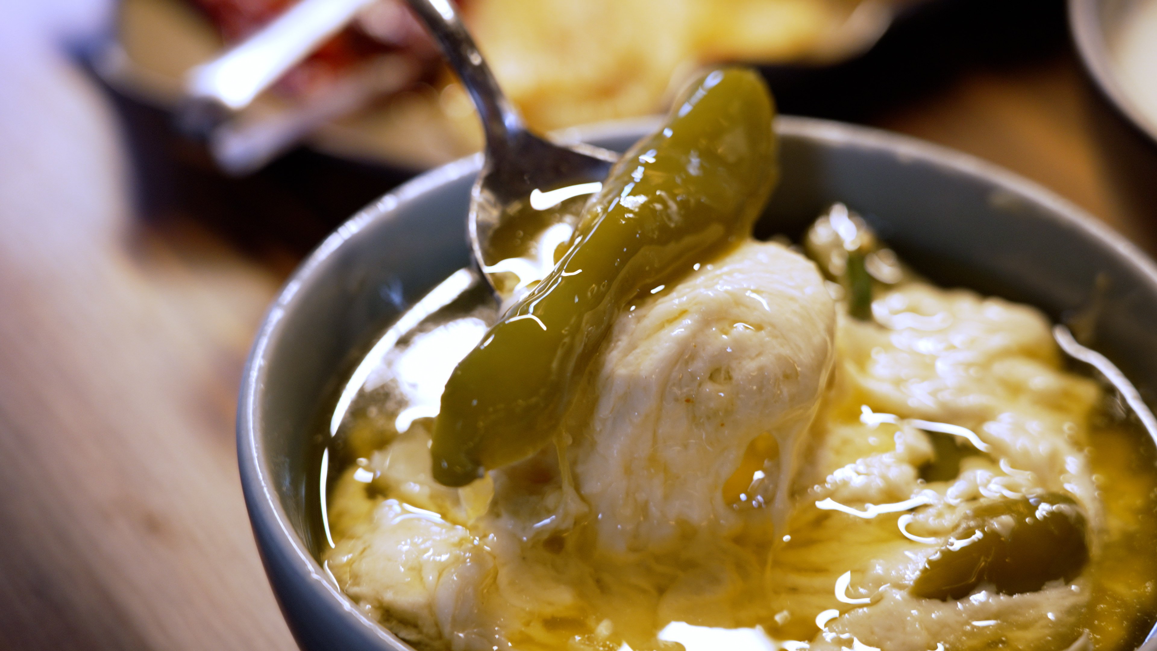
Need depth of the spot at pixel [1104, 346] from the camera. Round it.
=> Its depth is about 0.24 m.
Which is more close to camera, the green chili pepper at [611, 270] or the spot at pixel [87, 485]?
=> The green chili pepper at [611, 270].
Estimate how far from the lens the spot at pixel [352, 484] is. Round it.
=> Maybe 0.22 m.
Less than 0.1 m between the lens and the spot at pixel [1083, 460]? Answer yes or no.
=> No
